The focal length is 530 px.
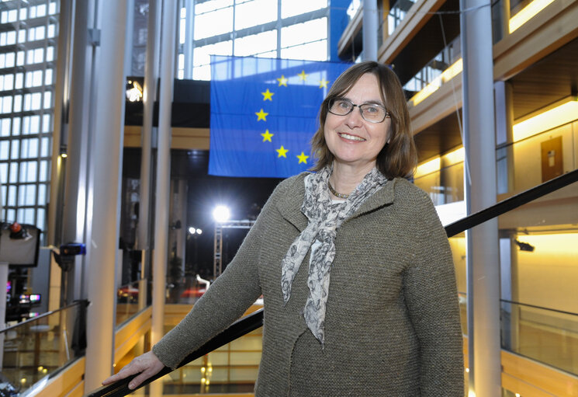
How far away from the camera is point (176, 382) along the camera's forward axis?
7.91 feet

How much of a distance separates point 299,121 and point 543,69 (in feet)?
15.4

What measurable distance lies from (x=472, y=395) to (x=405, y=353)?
501cm

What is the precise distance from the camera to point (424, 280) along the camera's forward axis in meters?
1.23

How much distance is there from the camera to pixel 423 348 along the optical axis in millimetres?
1271

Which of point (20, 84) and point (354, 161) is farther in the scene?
point (20, 84)

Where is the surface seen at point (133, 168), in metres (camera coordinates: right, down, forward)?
(-5.14, -1.00, 17.59)

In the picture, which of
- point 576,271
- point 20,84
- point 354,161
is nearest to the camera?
point 354,161

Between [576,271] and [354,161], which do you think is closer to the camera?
[354,161]

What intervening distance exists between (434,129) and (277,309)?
41.4 ft

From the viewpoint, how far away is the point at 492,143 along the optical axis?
22.7ft

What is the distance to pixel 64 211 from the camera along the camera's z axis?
10.4 metres

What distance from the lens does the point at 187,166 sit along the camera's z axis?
19.1 metres

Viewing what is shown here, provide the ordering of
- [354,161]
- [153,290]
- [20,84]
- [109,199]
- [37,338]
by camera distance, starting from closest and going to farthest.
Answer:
[354,161] → [37,338] → [109,199] → [20,84] → [153,290]

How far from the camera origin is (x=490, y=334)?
5938 mm

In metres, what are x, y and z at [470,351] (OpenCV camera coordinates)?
(2.07, 1.75, 6.06)

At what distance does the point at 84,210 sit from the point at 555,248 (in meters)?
8.55

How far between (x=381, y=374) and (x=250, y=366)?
1.46 m

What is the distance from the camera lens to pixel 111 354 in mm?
7645

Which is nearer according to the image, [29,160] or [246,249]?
[246,249]

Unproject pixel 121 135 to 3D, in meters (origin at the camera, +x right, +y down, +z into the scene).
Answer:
(-2.42, -0.91, 7.65)

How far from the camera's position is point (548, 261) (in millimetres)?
6578

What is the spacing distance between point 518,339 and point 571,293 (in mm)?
1077
